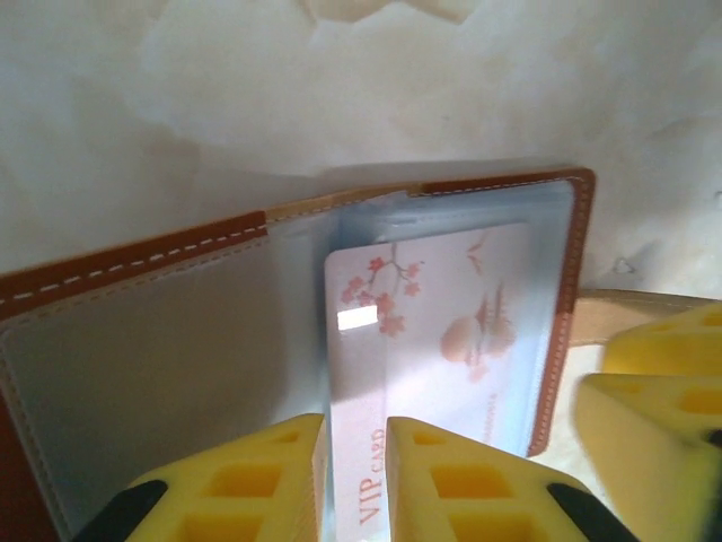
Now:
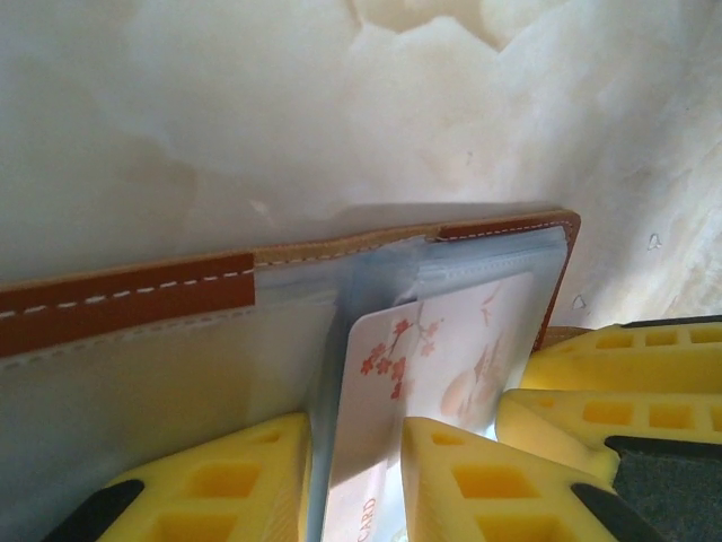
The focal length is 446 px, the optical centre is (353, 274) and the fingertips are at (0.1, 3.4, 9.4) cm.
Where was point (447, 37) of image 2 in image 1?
[401, 19]
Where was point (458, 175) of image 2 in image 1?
[437, 137]
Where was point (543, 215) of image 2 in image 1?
[542, 171]
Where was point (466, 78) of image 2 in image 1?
[428, 51]
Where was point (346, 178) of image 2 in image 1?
[325, 145]
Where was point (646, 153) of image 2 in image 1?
[680, 104]
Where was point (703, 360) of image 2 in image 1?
out of view
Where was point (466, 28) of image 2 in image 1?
[419, 9]
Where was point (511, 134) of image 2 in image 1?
[491, 97]
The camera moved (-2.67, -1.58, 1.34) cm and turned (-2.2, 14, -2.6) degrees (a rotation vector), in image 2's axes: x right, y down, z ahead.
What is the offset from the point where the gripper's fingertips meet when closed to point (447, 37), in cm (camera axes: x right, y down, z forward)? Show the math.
Match in image 1: (401, 19)
Lens distortion: small
Without the rotation = (401, 19) rotated by (2.2, -14, 2.6) degrees = (304, -4)
Disparity in x = 304 − 447 = -143 px
Pixels from centre = 304 − 353 = -49 px
Depth = (focal length × move right − pixels from centre × move ahead) / disparity = (446 × (-2.67) − (-49) × 1.34) / (-143) = (-1190.82 − (-65.66)) / (-143) = -1125.16 / (-143) = 7.9 cm
Right of the camera = (x − centre x) × depth / focal length = (447 − 353) × 7.9 / 446 = 1.7 cm
Down from the camera = (y − centre y) × depth / focal length = (37 − 274) × 7.9 / 446 = -4.2 cm
Offset = (right, down, depth) − fingertips = (1.7, -4.2, 7.9) − (0.1, 3.4, 9.4) = (1.6, -7.6, -1.5) cm
Between the fingers? no
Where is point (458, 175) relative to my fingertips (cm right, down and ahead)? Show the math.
Match in image 1: (437, 137)
Lens distortion: small
Without the rotation = (437, 137) rotated by (2.2, -14, 2.6) degrees = (334, 122)
Disparity in x = 334 − 458 = -124 px
Pixels from centre = 334 − 353 = -19 px
Depth = (focal length × move right − pixels from centre × move ahead) / disparity = (446 × (-2.67) − (-19) × 1.34) / (-124) = (-1190.82 − (-25.46)) / (-124) = -1165.36 / (-124) = 9.4 cm
Right of the camera = (x − centre x) × depth / focal length = (458 − 353) × 9.4 / 446 = 2.2 cm
Down from the camera = (y − centre y) × depth / focal length = (175 − 274) × 9.4 / 446 = -2.1 cm
Offset = (right, down, depth) − fingertips = (2.2, -2.1, 9.4) − (0.1, 3.4, 9.4) = (2.1, -5.5, 0.0) cm
Between the fingers? no
